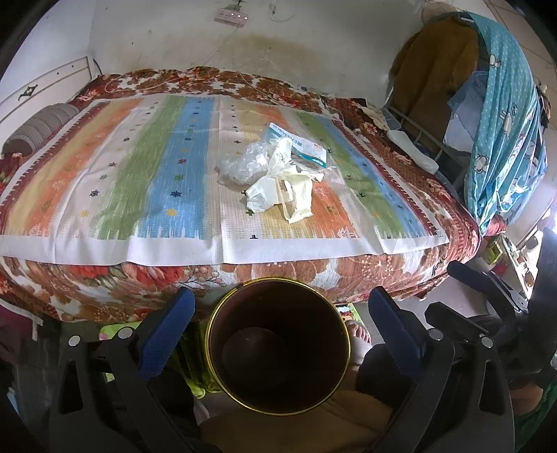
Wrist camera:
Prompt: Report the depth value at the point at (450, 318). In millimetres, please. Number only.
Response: 101

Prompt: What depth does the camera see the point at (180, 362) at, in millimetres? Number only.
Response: 471

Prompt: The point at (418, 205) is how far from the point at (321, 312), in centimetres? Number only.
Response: 53.5

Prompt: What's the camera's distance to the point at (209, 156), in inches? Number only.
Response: 19.2

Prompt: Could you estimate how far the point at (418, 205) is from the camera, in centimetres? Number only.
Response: 64.2

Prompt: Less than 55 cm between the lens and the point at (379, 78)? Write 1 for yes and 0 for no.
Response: 0

